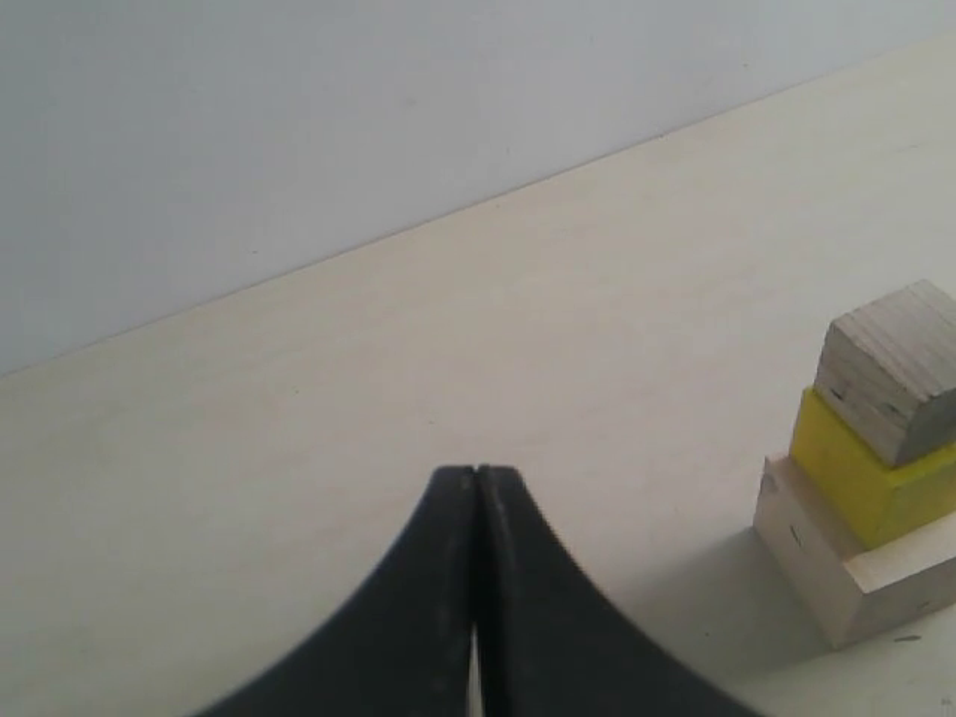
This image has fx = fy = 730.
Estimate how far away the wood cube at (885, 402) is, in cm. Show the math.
True span ≈ 7.0 cm
Edge pixels: (885, 298), (885, 462)
Span in the image = 462 - 298 = 164 px
Distance from the camera = focal length * true span / span in the image = 730 * 7.0 / 164 = 31.2 cm
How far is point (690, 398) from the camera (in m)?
0.52
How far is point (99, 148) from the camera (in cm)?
56.5
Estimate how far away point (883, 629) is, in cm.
39.7
